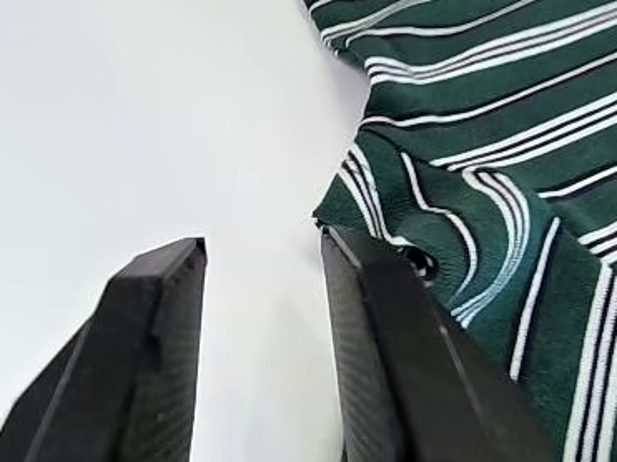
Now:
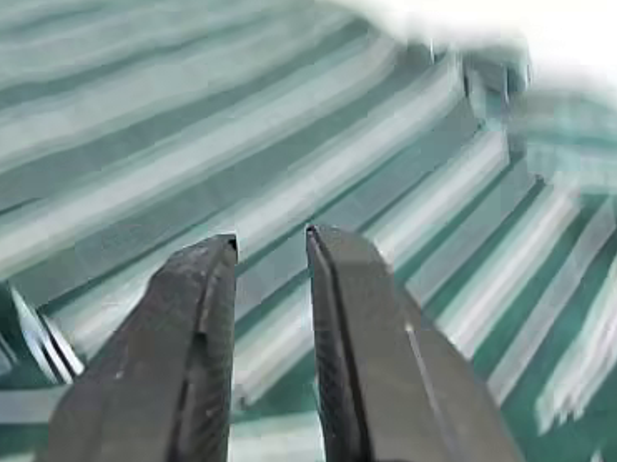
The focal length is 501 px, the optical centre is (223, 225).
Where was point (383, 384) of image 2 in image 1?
on the gripper
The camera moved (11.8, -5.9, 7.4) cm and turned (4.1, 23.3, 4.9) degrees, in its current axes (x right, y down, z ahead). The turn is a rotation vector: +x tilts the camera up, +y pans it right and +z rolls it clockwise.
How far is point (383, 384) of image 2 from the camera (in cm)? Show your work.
Match in image 1: it moves with the camera, so can't triangulate
Depth by eye ~ 6.0 cm
